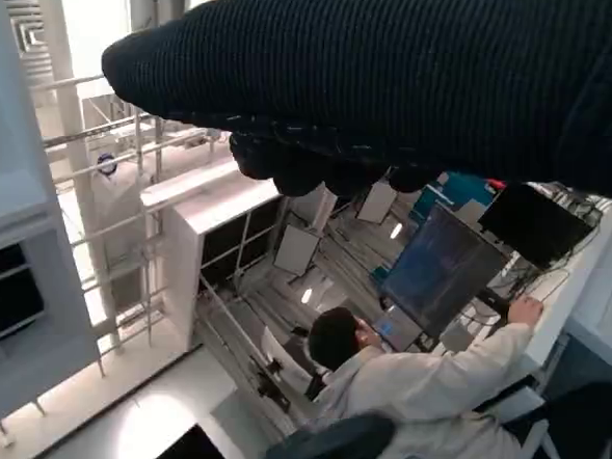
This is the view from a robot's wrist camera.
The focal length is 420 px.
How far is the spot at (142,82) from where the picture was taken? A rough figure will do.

Approximately 0.08 meters.

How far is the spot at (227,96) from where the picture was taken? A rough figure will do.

Approximately 0.08 meters.

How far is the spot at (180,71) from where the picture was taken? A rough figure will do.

Approximately 0.08 meters.

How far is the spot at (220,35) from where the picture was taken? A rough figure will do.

Approximately 0.07 meters.

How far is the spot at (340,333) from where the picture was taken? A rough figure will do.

Approximately 1.14 meters.

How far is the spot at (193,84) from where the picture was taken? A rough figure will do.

Approximately 0.08 meters.

